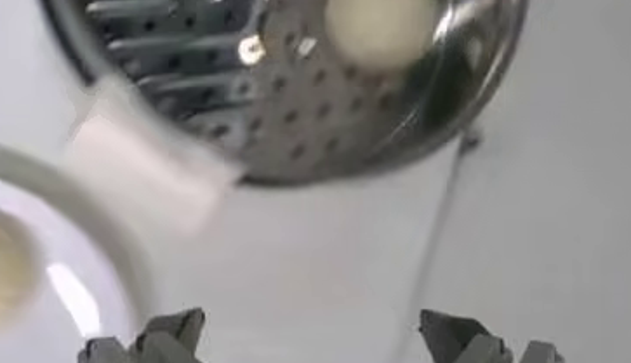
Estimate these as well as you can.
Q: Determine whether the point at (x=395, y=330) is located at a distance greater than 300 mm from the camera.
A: yes
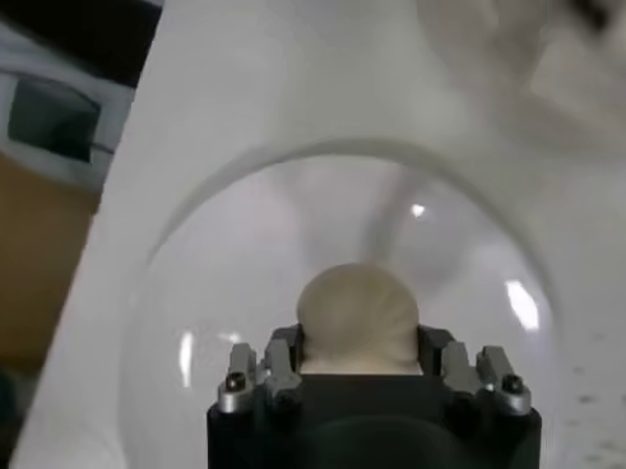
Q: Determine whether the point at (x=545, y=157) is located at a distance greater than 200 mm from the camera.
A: yes
